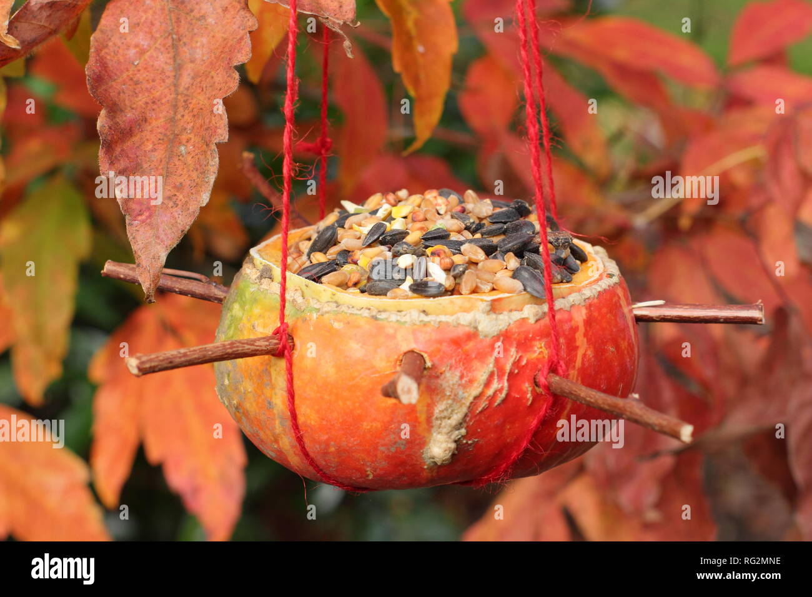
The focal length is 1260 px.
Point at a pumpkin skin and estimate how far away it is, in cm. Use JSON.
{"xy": [451, 384], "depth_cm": 41.1}
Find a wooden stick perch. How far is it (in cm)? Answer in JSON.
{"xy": [203, 355], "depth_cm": 39.1}
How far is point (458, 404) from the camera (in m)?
0.413
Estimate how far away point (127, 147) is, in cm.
40.2
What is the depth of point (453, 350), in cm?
40.8
